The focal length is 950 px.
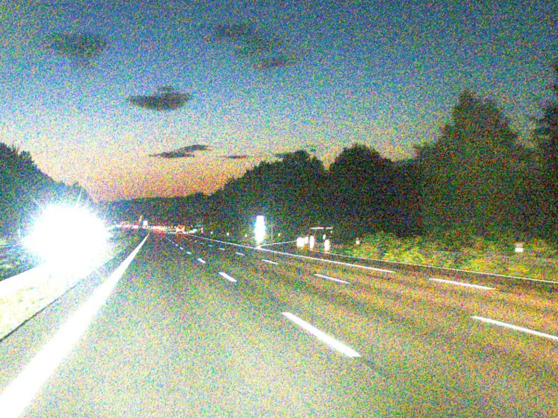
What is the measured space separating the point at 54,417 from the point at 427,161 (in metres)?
55.1

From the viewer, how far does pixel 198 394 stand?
907 centimetres

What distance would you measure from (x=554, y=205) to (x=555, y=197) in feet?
5.70

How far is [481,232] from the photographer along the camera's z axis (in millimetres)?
55737

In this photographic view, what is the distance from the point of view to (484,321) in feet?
59.1

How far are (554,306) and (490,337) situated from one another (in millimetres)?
8041

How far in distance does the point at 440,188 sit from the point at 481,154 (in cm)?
426

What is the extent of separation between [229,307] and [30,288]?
18.0 feet

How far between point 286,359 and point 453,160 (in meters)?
48.7

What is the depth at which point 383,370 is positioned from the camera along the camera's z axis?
11339 mm

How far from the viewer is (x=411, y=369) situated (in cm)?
1140

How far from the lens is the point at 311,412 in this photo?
8.40 m

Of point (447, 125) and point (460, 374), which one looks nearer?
point (460, 374)

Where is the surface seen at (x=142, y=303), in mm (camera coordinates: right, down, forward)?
(-3009, 1986, 20804)

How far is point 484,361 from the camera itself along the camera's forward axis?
41.0 ft

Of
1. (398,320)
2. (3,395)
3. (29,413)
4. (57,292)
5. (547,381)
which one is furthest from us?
(57,292)

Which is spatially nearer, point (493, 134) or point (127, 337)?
point (127, 337)

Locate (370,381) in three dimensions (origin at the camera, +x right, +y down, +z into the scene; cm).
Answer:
(97, 176, 1027)

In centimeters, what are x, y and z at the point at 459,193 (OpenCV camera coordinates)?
(1104, -89, 6013)

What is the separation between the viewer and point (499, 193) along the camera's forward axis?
5961 cm

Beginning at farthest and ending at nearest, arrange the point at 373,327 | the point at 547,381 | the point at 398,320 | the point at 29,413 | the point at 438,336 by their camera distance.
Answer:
the point at 398,320 > the point at 373,327 > the point at 438,336 > the point at 547,381 > the point at 29,413

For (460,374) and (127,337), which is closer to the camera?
(460,374)

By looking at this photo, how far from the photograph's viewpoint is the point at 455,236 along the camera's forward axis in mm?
57767
